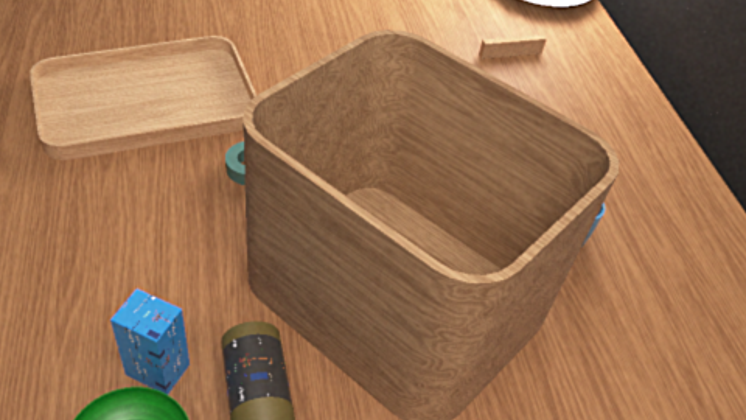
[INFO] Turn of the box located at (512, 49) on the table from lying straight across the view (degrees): 15
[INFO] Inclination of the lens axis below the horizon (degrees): 46
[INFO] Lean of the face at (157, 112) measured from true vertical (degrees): 90
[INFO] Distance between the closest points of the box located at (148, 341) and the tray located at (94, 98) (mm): 299
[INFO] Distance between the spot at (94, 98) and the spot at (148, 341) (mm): 472
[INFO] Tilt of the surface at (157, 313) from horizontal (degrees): 0
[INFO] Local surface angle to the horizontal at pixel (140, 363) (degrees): 90
